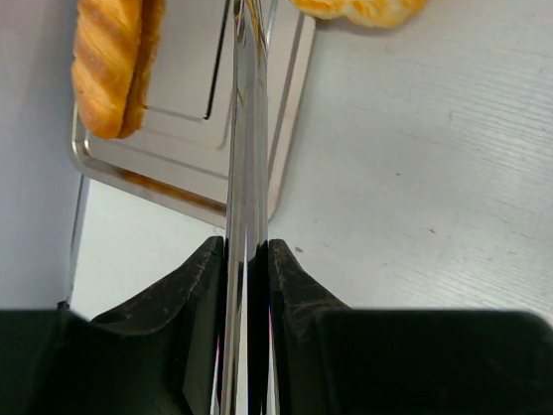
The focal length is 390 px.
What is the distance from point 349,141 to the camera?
11.87 inches

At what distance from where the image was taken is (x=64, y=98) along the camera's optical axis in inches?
16.62

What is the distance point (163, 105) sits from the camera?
0.368m

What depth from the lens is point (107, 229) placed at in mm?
423

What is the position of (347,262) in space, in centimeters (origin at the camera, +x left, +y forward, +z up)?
(-5.7, 31.7, -4.4)

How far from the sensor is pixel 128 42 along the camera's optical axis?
34.9cm

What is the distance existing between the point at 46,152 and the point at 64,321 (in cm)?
46.0

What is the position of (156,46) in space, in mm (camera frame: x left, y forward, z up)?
(114, 364, 154)

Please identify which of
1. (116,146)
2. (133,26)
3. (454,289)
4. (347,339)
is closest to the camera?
(347,339)

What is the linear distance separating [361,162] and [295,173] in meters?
0.055

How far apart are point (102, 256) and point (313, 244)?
9.93 inches

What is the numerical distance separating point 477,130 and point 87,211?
1.284ft

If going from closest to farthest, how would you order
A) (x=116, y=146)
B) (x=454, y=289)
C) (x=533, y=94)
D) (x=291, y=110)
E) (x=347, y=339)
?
(x=347, y=339) < (x=533, y=94) < (x=454, y=289) < (x=291, y=110) < (x=116, y=146)

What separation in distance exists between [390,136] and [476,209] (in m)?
0.078

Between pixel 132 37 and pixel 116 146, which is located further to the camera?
pixel 116 146

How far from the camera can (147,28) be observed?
367 millimetres

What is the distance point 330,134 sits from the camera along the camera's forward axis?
0.307 m

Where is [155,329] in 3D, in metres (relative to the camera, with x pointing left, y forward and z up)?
(0.020, 0.065, -0.020)

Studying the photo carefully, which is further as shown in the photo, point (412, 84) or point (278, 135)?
point (278, 135)

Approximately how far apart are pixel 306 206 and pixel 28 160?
31.4 centimetres

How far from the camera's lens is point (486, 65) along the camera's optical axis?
10.13 inches

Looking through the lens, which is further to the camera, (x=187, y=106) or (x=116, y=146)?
(x=116, y=146)

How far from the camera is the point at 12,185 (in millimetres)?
408
